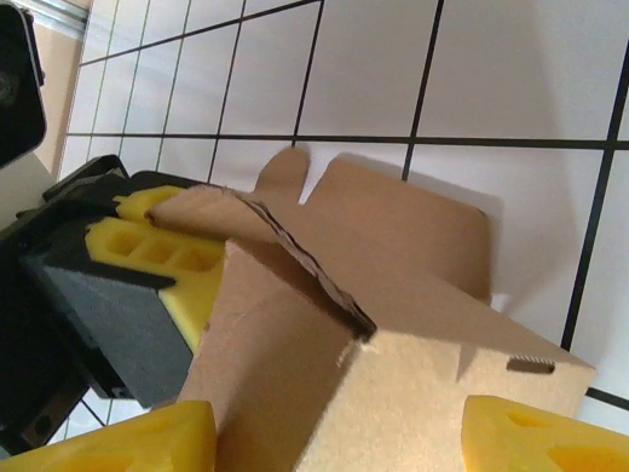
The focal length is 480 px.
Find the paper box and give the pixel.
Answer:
(388, 254)

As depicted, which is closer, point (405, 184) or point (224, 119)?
point (405, 184)

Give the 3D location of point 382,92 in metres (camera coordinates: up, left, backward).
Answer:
(0.085, -0.041, -0.284)

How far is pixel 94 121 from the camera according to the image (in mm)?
620

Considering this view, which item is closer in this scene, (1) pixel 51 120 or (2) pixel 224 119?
(2) pixel 224 119

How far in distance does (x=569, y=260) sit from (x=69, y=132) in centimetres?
69.0

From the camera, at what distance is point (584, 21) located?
0.21 m

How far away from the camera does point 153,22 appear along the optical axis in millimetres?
532

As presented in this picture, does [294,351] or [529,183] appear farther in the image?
[529,183]

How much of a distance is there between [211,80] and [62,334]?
320mm

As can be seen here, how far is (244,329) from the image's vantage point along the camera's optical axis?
0.304ft

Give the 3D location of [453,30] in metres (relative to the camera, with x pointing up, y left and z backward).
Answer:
(0.110, -0.074, -0.255)

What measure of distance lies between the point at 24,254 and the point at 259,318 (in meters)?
0.09

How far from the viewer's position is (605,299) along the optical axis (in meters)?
0.19

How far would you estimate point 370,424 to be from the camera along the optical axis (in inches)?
3.43

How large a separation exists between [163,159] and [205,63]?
10.0cm

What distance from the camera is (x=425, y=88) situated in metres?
0.26

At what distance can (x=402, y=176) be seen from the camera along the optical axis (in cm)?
26.6
